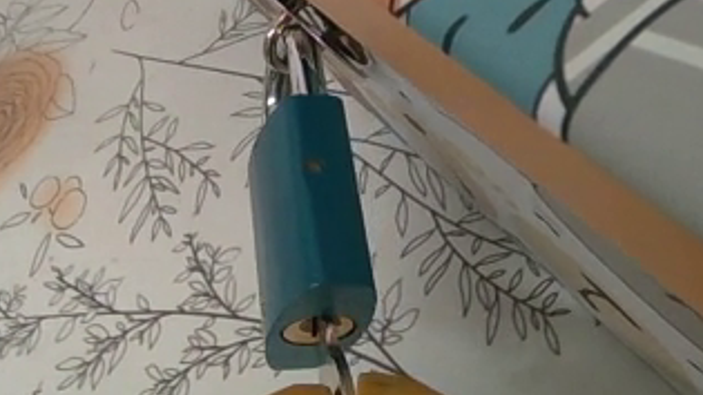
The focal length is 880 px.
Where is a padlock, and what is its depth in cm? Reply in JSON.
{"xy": [306, 215], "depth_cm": 9.2}
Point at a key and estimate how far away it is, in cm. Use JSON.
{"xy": [338, 373], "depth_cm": 9.5}
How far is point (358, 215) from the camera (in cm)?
9.4
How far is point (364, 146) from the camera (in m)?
0.157
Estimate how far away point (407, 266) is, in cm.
13.9
